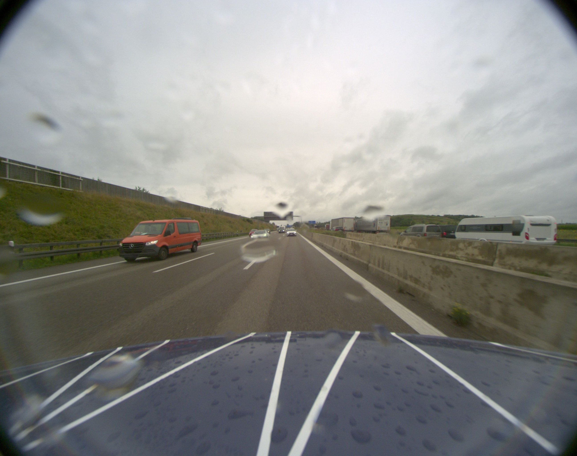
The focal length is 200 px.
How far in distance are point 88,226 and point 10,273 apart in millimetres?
11557

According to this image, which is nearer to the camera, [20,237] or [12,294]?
[12,294]

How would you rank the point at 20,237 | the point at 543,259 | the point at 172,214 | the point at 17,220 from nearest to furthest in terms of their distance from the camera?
1. the point at 543,259
2. the point at 20,237
3. the point at 17,220
4. the point at 172,214

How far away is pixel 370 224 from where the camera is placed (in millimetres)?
41516

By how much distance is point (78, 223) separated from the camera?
1785 centimetres

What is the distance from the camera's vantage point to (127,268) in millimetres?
9600

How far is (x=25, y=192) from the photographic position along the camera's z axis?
17.6 m

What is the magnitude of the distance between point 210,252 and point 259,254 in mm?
4743

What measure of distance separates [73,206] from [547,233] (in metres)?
39.7

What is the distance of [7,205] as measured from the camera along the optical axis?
49.0ft

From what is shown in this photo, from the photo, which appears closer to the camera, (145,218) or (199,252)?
(199,252)

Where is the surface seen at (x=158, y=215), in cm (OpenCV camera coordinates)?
(-2039, -224, 3158)

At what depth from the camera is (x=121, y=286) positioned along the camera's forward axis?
645 centimetres

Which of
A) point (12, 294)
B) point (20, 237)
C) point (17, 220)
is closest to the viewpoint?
point (12, 294)

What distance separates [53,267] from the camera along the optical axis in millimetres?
10391

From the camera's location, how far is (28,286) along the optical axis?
6.84 meters

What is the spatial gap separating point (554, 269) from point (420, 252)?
520 cm

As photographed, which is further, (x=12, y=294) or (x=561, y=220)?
(x=561, y=220)

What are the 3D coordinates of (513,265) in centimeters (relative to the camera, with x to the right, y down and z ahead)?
(656, 103, 593)

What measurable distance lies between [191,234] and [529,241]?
2388cm

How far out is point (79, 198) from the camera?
21667mm

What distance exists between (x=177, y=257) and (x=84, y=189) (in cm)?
2240

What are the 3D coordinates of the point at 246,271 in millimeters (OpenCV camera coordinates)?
(-1729, 1640, 8115)
